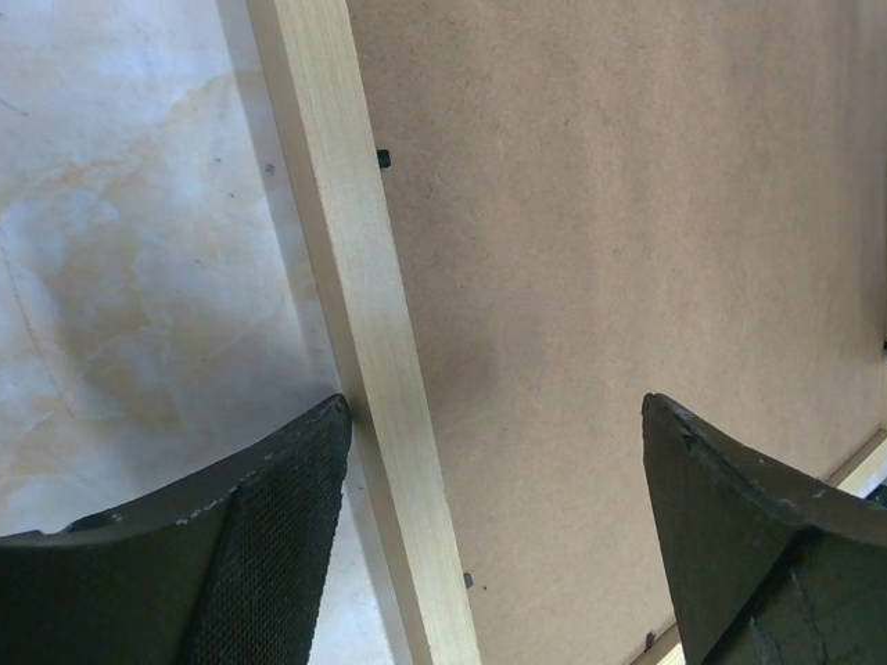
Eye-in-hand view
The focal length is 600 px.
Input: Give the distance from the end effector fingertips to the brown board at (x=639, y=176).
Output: 102 mm
